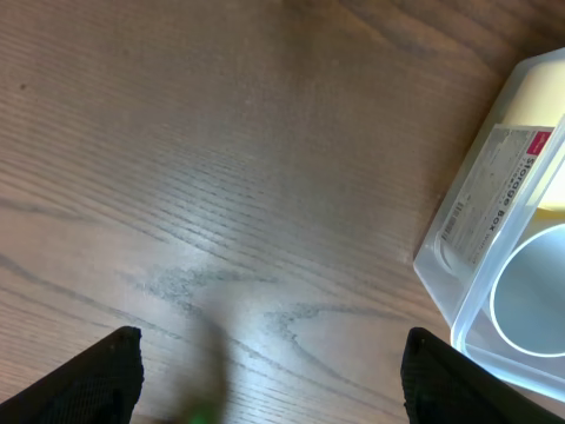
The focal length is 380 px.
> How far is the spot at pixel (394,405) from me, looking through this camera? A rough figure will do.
33 centimetres
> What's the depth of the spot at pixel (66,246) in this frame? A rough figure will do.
28 centimetres
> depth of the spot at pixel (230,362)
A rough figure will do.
31 centimetres
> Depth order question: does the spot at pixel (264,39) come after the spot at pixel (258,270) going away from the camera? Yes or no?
no
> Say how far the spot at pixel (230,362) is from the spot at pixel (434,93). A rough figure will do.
25 centimetres
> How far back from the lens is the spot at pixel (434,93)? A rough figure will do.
26 centimetres
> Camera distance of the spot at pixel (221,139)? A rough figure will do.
26 centimetres
